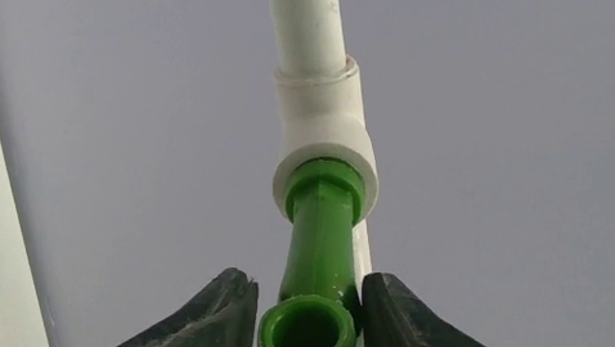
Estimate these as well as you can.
Determine the distance from the spot at <237, 49> to the spot at <492, 235>.
A: 77.4 cm
B: 37.0 cm
B

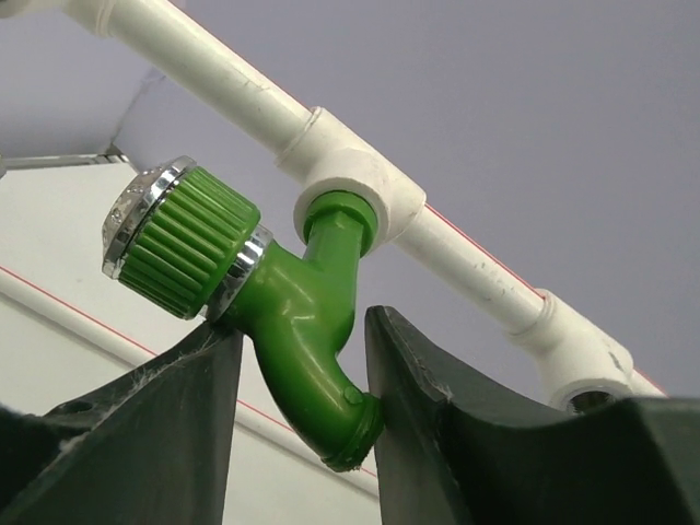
Determine the distance from the spot at <684, 27> to the spot at <677, 349>.
A: 34.5 cm
B: 7.7 cm
C: 12.6 cm
D: 20.9 cm
A

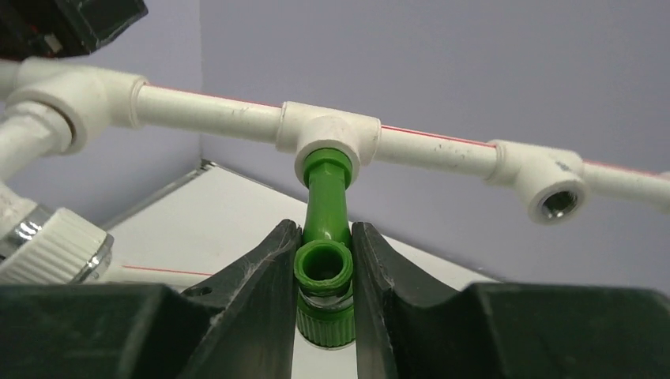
Determine the distance from the spot at <238, 73> to the spot at <312, 31>.
A: 20.3 cm
B: 10.5 cm
C: 39.1 cm
A

